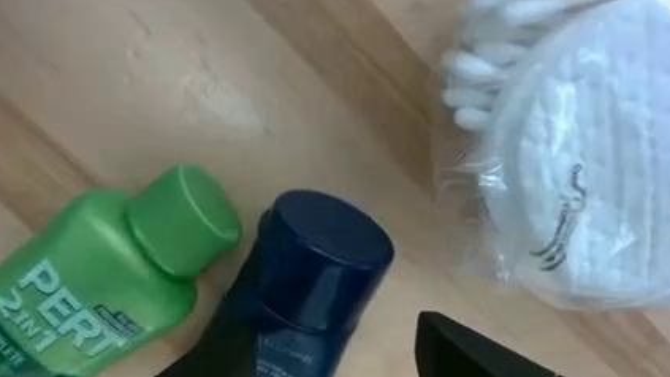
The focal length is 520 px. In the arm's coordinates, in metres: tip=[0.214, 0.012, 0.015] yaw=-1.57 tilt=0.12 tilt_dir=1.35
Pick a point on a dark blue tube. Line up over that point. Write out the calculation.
Dark blue tube: at (309, 265)
Going straight down, the gripper lands at: (347, 338)
Offset right in the image ≈ -0.008 m
Offset up in the image ≈ 0.017 m
Image right, in the arm's axes = (cos(yaw), sin(yaw)) = (cos(-1.57), sin(-1.57)) = (0.001, -1.000)
Image up, in the arm's axes = (-sin(yaw), cos(yaw)) = (1.000, 0.001)
Move = offset right × image right + offset up × image up = -0.008 × (0.001, -1.000) + 0.017 × (1.000, 0.001) = (0.017, 0.008) m
New position = tip + move = (0.214, 0.012) + (0.017, 0.008) = (0.231, 0.020) m
Distance to move = √(0.017² + 0.008²) = 0.019 m
Already lined up (within 0.02 m)? 0.019 < 0.02, so yes
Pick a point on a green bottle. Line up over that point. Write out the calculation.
Green bottle: at (32, 344)
Going straight down, the gripper lands at: (347, 338)
Offset right in the image ≈ -0.070 m
Offset up in the image ≈ -0.005 m
Image right, in the arm's axes = (cos(yaw), sin(yaw)) = (cos(-1.57), sin(-1.57)) = (0.001, -1.000)
Image up, in the arm's axes = (-sin(yaw), cos(yaw)) = (1.000, 0.001)
Move = offset right × image right + offset up × image up = -0.070 × (0.001, -1.000) + (-0.005) × (1.000, 0.001) = (-0.005, 0.070) m
New position = tip + move = (0.214, 0.012) + (-0.005, 0.070) = (0.209, 0.082) m
Distance to move = √((-0.005)² + 0.070²) = 0.070 m
Already lined up (within 0.02 m)? 0.070 ≥ 0.02, so no
